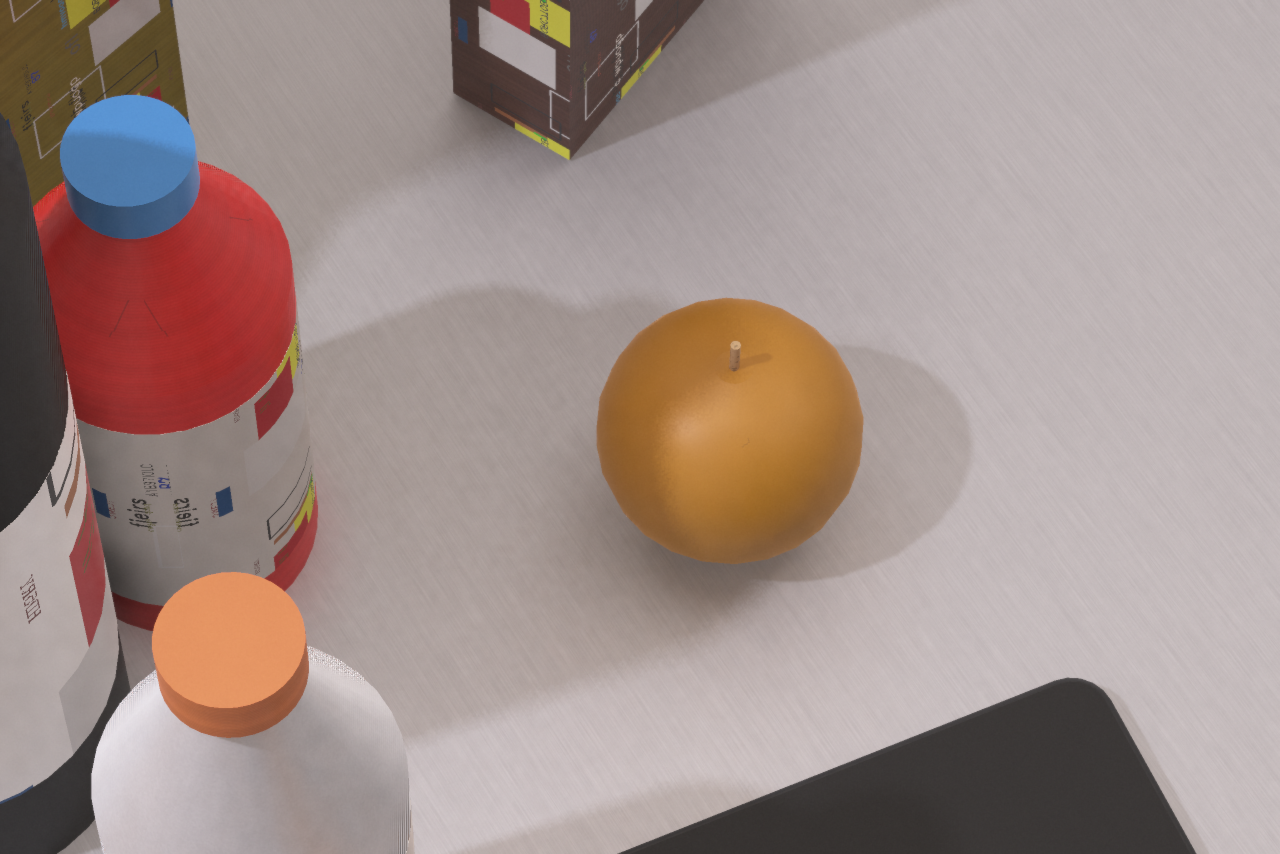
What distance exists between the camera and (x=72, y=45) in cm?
100.9

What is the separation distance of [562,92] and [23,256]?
0.945 ft

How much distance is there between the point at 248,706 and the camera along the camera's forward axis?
78.6 centimetres

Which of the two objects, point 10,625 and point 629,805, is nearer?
point 10,625

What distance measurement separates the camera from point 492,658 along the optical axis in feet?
3.356

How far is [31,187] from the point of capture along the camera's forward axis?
1037 mm

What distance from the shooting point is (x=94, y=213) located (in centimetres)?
89.6

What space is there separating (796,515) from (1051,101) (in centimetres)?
17.4

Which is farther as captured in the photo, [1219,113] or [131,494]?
[1219,113]

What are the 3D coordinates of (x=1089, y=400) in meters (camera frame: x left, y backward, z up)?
(-0.118, -1.065, 0.007)

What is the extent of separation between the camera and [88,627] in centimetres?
93.5

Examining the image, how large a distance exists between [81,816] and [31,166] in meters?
0.167

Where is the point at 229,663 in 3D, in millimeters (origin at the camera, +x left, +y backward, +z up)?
(80, -790, -46)

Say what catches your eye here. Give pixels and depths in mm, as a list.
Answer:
- bottle (178, 357): 922 mm

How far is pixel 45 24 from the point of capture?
3.258 feet

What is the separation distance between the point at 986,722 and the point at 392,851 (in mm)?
213

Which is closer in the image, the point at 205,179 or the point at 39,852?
the point at 205,179

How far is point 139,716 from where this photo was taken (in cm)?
82.6
